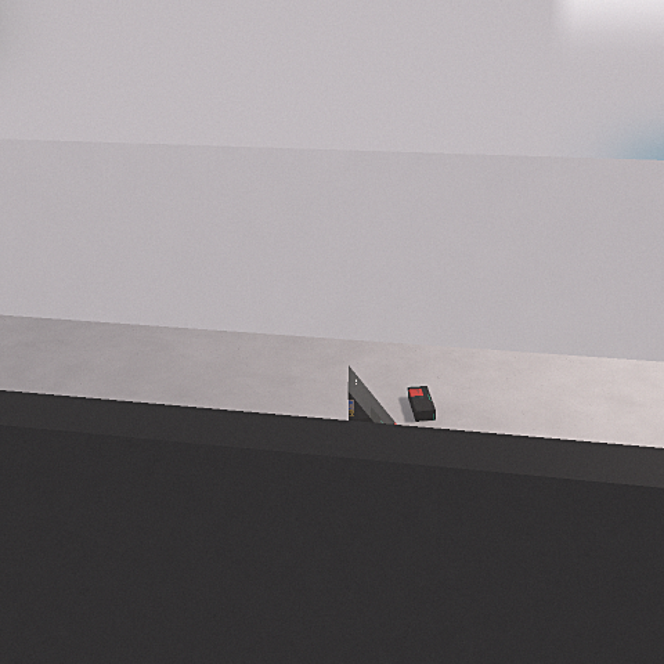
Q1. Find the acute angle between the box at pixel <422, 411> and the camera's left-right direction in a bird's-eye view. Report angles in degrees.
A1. 86°.

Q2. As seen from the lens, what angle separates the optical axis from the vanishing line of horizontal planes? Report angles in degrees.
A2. 25°.

